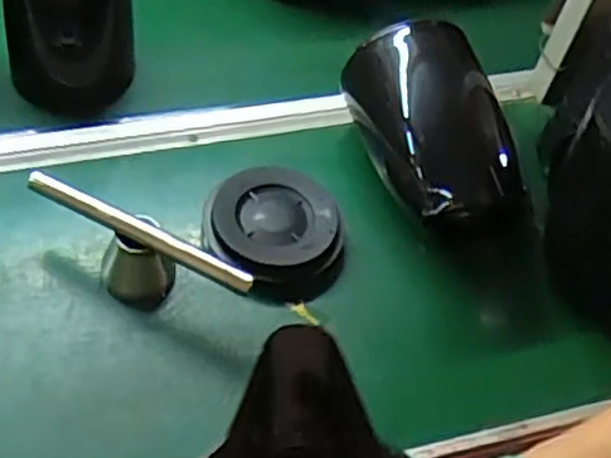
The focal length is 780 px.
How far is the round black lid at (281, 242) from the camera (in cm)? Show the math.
Edge pixels: (201, 233), (344, 233)
Real size ≈ 12.5 cm
Size in pixels = 344 − 201 = 143 px
Depth = focal length × real size / size in pixels = 780 × 12.5 / 143 = 68.2 cm
